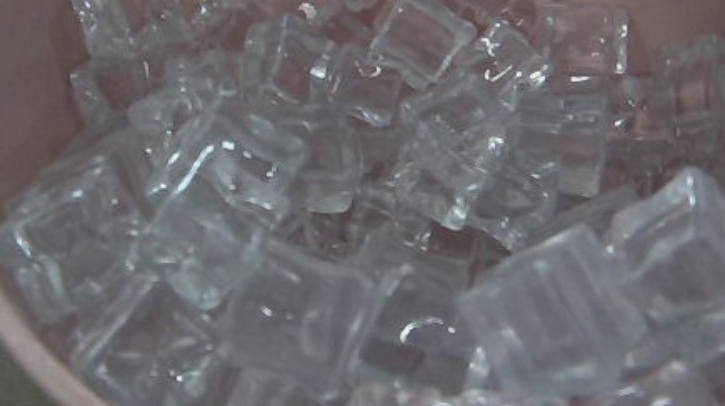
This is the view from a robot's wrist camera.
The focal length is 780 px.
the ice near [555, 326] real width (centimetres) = 2.6
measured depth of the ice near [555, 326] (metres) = 0.136
